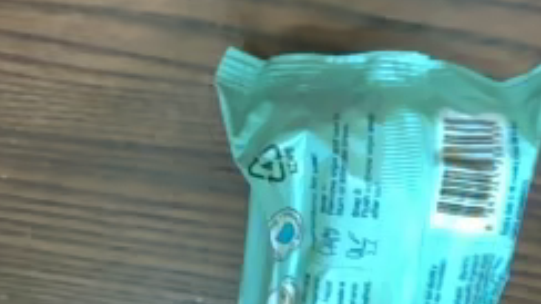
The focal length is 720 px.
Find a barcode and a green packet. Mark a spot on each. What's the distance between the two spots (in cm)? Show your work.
Barcode: at (473, 134), depth: about 14.1 cm
Green packet: at (384, 140), depth: about 14.2 cm
Gap across the image: about 1.7 cm
Depth gap = 14.2 - 14.1 = 0.1 cm
Straight-line distance = sqrt(gap across the image^2 + depth gap^2) = sqrt(1.7^2 + 0.1^2) = 1.7 cm
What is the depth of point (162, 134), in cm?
19.6
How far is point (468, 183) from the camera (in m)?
0.142
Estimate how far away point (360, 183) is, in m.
0.144
